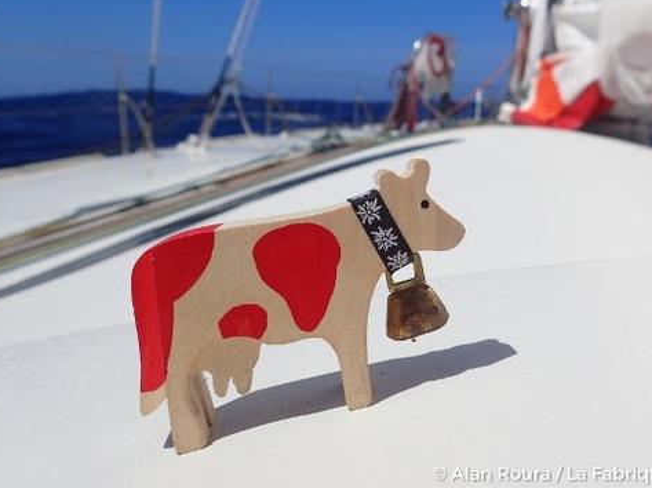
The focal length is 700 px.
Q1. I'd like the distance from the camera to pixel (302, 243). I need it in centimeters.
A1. 23.7

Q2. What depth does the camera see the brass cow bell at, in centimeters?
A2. 25.1

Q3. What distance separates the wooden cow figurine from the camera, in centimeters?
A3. 23.5

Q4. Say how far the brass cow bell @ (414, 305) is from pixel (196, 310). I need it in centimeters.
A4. 7.4

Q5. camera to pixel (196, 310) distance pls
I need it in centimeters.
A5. 23.0

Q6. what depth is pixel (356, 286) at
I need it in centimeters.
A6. 24.3

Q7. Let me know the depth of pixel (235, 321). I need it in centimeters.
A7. 23.5

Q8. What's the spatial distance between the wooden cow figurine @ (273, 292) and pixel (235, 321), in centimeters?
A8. 1.6

